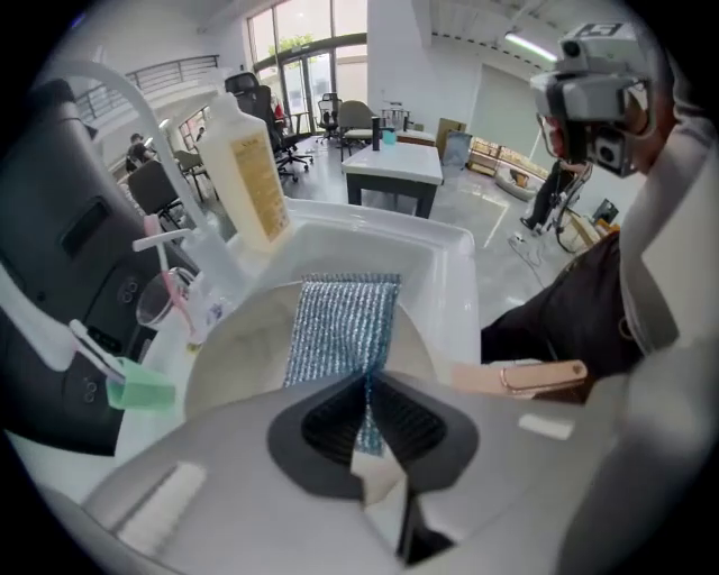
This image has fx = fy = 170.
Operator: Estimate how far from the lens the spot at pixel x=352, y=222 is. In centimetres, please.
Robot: It's 34.6 centimetres away.
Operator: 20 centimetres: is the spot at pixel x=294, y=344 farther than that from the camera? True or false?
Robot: false
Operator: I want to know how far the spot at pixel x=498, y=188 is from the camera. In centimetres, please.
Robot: I'd estimate 267.4 centimetres.
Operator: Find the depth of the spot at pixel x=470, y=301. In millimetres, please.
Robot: Somewhere near 228 millimetres.
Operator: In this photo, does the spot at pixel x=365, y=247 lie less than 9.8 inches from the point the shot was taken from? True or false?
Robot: false
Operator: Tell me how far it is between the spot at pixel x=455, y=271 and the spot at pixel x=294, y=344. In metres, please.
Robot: 0.266 metres
